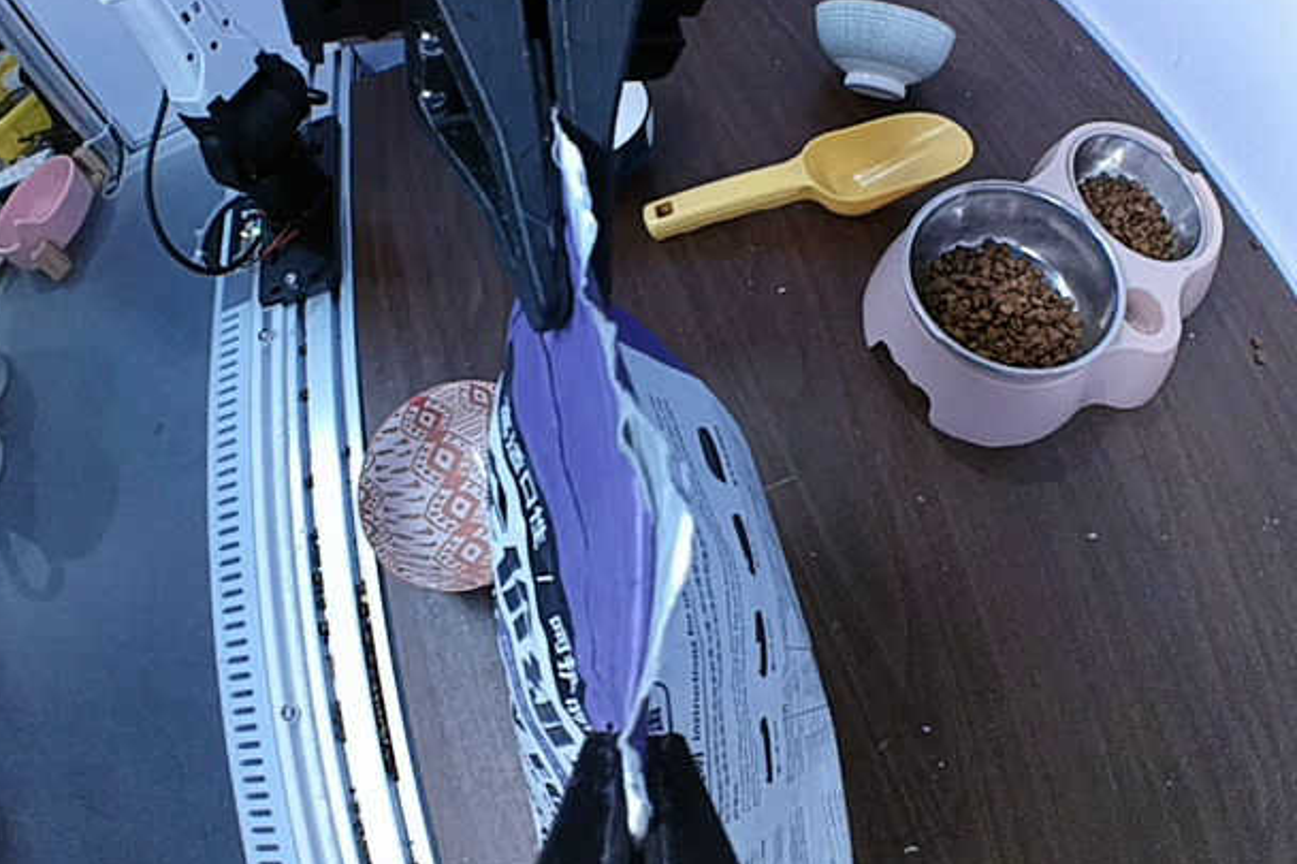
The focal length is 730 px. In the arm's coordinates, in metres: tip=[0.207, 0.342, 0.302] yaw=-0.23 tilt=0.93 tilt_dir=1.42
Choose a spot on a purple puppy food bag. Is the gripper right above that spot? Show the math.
Purple puppy food bag: pixel (649, 613)
Where the gripper would land: (636, 762)
Offset right in the image ≈ 0.004 m
Offset up in the image ≈ 0.018 m
Image right, in the arm's axes = (cos(yaw), sin(yaw)) = (cos(-0.23), sin(-0.23)) = (0.974, -0.228)
Image up, in the arm's axes = (-sin(yaw), cos(yaw)) = (0.228, 0.974)
Move = offset right × image right + offset up × image up = 0.004 × (0.974, -0.228) + 0.018 × (0.228, 0.974) = (0.008, 0.017) m
Target = tip + move = (0.207, 0.342) + (0.008, 0.017) = (0.215, 0.359) m
Distance to move = √(0.008² + 0.017²) = 0.019 m
Lined up (within 0.02 m)? 0.019 < 0.02, so yes
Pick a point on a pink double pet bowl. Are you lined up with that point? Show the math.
Pink double pet bowl: pixel (1133, 299)
Where the gripper would land: (636, 762)
Offset right in the image ≈ 0.295 m
Offset up in the image ≈ 0.224 m
Image right, in the arm's axes = (cos(yaw), sin(yaw)) = (cos(-0.23), sin(-0.23)) = (0.974, -0.228)
Image up, in the arm's axes = (-sin(yaw), cos(yaw)) = (0.228, 0.974)
Move = offset right × image right + offset up × image up = 0.295 × (0.974, -0.228) + 0.224 × (0.228, 0.974) = (0.338, 0.151) m
Target = tip + move = (0.207, 0.342) + (0.338, 0.151) = (0.545, 0.493) m
Distance to move = √(0.338² + 0.151²) = 0.370 m
Lined up (within 0.02 m)? 0.370 ≥ 0.02, so no
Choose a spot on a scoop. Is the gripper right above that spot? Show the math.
Scoop: pixel (854, 171)
Where the gripper would land: (636, 762)
Offset right in the image ≈ 0.128 m
Offset up in the image ≈ 0.346 m
Image right, in the arm's axes = (cos(yaw), sin(yaw)) = (cos(-0.23), sin(-0.23)) = (0.974, -0.228)
Image up, in the arm's axes = (-sin(yaw), cos(yaw)) = (0.228, 0.974)
Move = offset right × image right + offset up × image up = 0.128 × (0.974, -0.228) + 0.346 × (0.228, 0.974) = (0.204, 0.308) m
Target = tip + move = (0.207, 0.342) + (0.204, 0.308) = (0.411, 0.650) m
Distance to move = √(0.204² + 0.308²) = 0.369 m
Lined up (within 0.02 m)? 0.369 ≥ 0.02, so no
